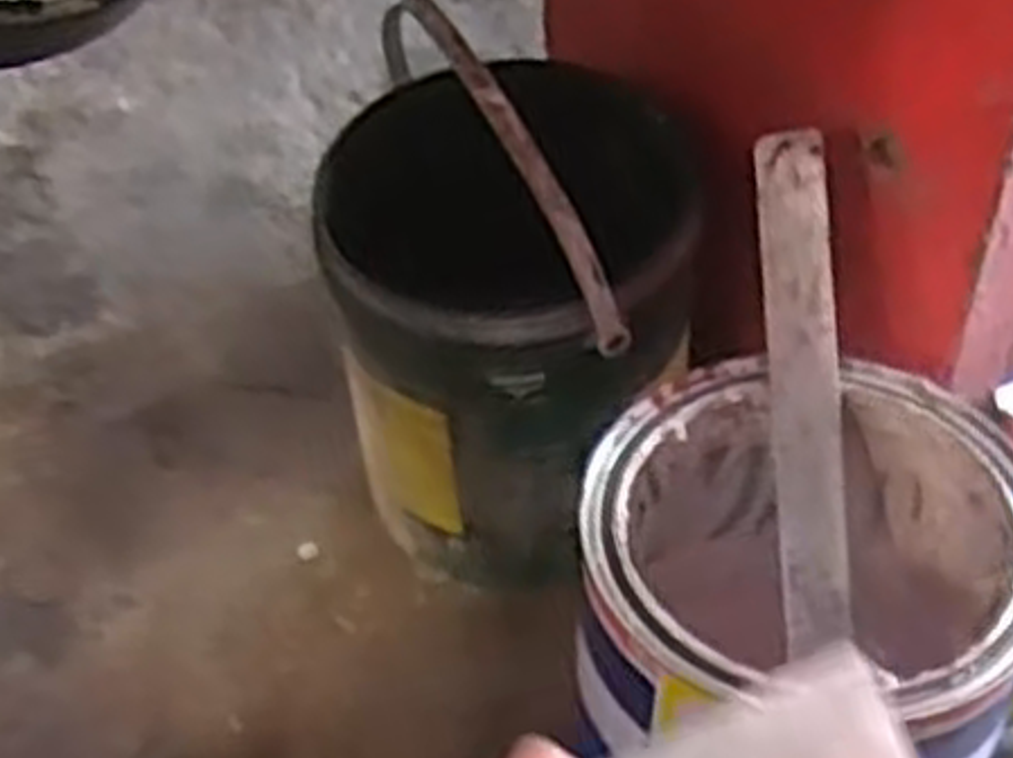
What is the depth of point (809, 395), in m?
0.606
